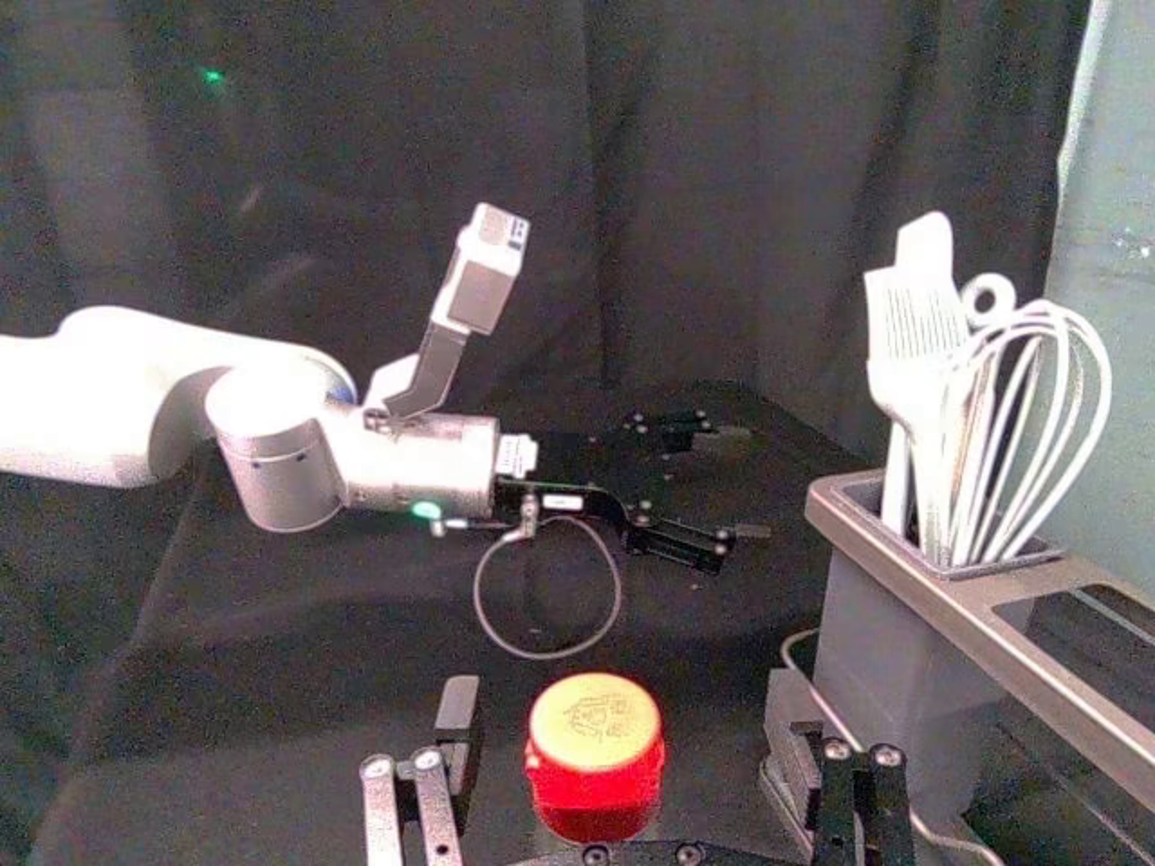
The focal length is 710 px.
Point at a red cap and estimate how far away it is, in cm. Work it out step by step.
Location: (596, 753)
Edges: (526, 757), (665, 757)
Size in pixels = 665 - 526 = 139 px
Physical size ~ 3.0 cm
Distance = focal length * physical size / size in pixels = 710 * 3.0 / 139 = 15.3 cm
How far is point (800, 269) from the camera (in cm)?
81.6
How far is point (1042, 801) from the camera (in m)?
0.328
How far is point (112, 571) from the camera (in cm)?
82.6
